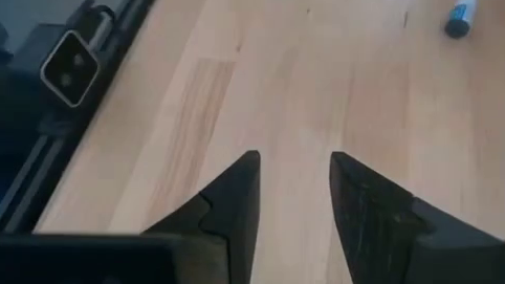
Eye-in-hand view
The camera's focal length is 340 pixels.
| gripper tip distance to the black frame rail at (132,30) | 24.7 cm |
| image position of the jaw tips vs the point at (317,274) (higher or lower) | higher |
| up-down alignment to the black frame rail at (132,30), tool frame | 2.1 cm up |
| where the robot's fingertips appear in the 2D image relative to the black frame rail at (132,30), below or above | below |
